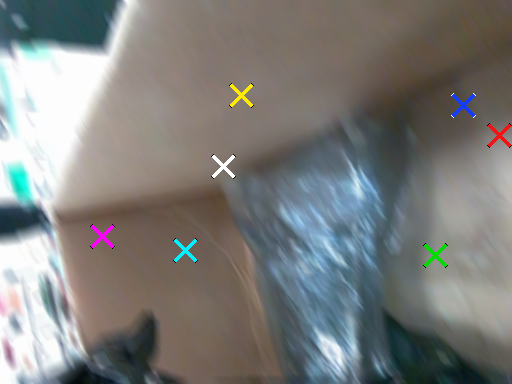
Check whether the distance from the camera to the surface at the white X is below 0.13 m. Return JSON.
{"answer": false}

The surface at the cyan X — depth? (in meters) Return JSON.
{"answer_m": 0.274}

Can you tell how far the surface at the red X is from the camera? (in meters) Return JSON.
{"answer_m": 0.149}

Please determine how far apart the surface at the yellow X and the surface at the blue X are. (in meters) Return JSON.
{"answer_m": 0.121}

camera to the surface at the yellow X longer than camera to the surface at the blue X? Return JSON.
{"answer": false}

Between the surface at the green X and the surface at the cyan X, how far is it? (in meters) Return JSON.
{"answer_m": 0.190}

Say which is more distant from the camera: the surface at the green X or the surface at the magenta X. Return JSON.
{"answer": "surface at the magenta X"}

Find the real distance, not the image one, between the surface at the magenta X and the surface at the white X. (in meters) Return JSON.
{"answer_m": 0.108}

